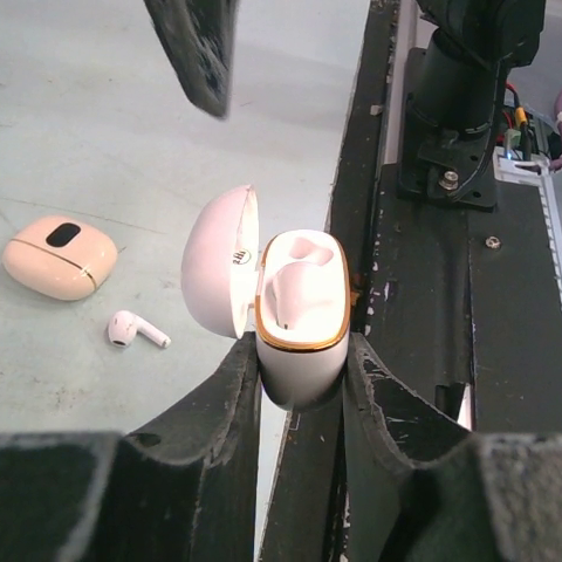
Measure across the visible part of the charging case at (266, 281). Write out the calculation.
Real size ≈ 4.8 cm
Opposite edges: (201, 213), (343, 361)
Size in the image = √((343 − 201)² + (361 − 213)²) = 205 px
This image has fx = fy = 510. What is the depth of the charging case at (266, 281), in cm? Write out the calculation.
Depth = focal length × real size / size in the image = 510 × 4.8 / 205 = 11.9 cm
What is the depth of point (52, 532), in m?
0.031
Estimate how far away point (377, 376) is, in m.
0.107
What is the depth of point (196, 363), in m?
0.258
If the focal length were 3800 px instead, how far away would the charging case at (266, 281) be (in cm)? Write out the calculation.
Depth = focal length × real size / size in the image = 3800 × 4.8 / 205 = 89.0 cm
